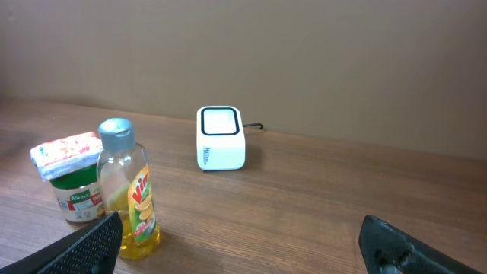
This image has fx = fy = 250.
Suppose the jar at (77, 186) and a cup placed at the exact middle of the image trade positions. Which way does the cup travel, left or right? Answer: left
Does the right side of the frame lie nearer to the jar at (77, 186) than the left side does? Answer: no
